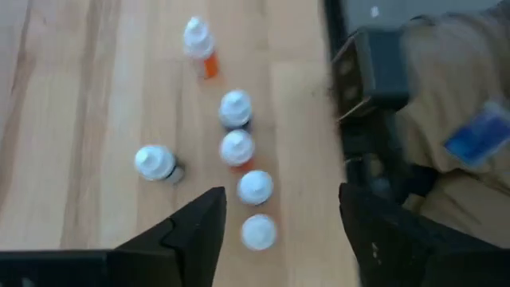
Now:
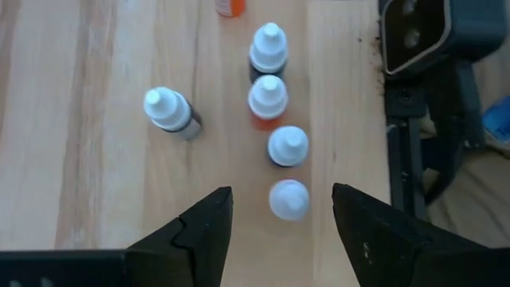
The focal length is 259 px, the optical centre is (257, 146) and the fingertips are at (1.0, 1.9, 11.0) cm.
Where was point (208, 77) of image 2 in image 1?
[189, 130]
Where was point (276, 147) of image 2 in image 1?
[244, 190]
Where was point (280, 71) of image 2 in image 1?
[247, 124]
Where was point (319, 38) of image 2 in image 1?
[281, 93]
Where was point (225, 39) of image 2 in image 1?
[202, 97]
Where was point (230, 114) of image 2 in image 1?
[209, 160]
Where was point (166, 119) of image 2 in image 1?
[153, 171]
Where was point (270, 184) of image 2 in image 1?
[243, 220]
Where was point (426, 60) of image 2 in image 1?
[362, 110]
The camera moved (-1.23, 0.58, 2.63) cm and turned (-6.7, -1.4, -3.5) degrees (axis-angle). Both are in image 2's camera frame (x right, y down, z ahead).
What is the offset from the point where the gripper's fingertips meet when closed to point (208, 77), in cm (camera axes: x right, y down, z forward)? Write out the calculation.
Same point in image 1: (189, 130)
Lens distortion: small
With the camera's turn undone = (189, 130) rotated by (6.7, 1.4, 3.5) degrees = (197, 95)
Parallax in y = 95 - 77 = 18 px
Pixels from centre = 95 - 146 = -51 px
Depth = (focal length * move down - pixels from centre * move ahead) / parallax = (259 * 0.58 - (-51) * 2.63) / 18 = (150.22 - (-134.13)) / 18 = 284.35 / 18 = 15.8 cm
Right of the camera = (x - centre x) * depth / focal length = (208 - 257) * 15.8 / 259 = -3.0 cm
Down from the camera = (y - centre y) * depth / focal length = (77 - 146) * 15.8 / 259 = -4.2 cm
Offset = (right, down, depth) - fingertips = (-3.0, -4.2, 15.8) - (1.0, 1.9, 11.0) = (-4.0, -6.1, 4.8) cm
If I closed now, would that point be between the fingertips? no
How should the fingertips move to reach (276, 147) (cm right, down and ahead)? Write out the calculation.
Same point in image 1: (244, 190)
Lens distortion: small
With the camera's turn undone = (244, 190) rotated by (6.7, 1.4, 3.5) degrees = (249, 159)
Parallax in x = 249 - 276 = -27 px
Pixels from centre = 249 - 257 = -8 px
Depth = (focal length * move right - pixels from centre * move ahead) / parallax = (259 * (-1.23) - (-8) * 2.63) / (-27) = (-318.57 - (-21.04)) / (-27) = -297.53 / (-27) = 11.0 cm
Right of the camera = (x - centre x) * depth / focal length = (276 - 257) * 11.0 / 259 = 0.8 cm
Down from the camera = (y - centre y) * depth / focal length = (147 - 146) * 11.0 / 259 = 0.0 cm
Offset = (right, down, depth) - fingertips = (0.8, 0.0, 11.0) - (1.0, 1.9, 11.0) = (-0.2, -1.9, 0.0) cm
If I closed now, would that point be between the fingertips? maybe
